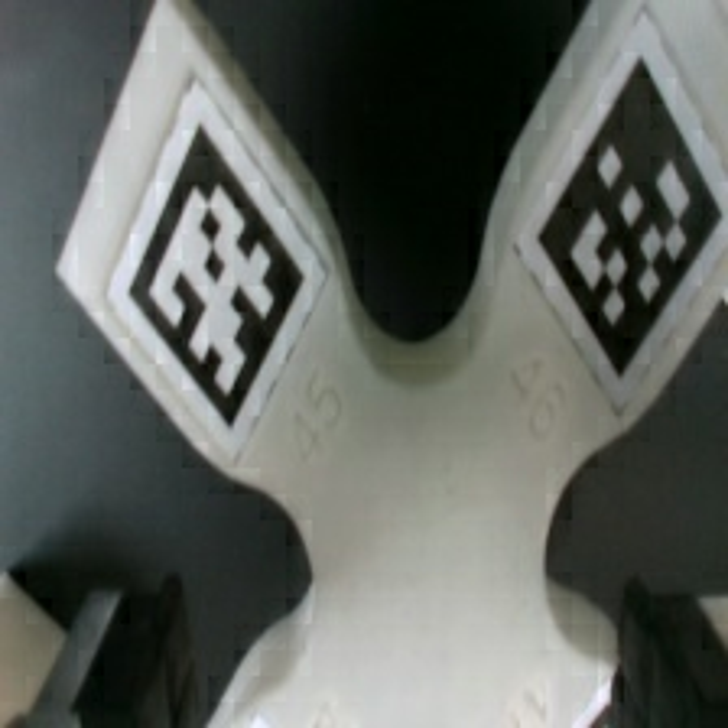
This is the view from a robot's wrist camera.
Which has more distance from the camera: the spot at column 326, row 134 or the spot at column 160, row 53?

The spot at column 326, row 134, it's more distant.

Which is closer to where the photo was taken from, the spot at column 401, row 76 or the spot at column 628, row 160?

The spot at column 628, row 160 is the nearer one.

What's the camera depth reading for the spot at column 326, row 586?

I'd estimate 9.0 centimetres.

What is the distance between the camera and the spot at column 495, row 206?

The depth is 8.5 centimetres.

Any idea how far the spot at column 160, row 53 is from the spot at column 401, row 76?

That's roughly 5.4 centimetres.

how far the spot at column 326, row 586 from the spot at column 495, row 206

I'd say 4.7 centimetres.

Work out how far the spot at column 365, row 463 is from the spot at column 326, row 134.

Just about 5.0 centimetres.

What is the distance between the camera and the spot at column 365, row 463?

That's 8.6 centimetres.

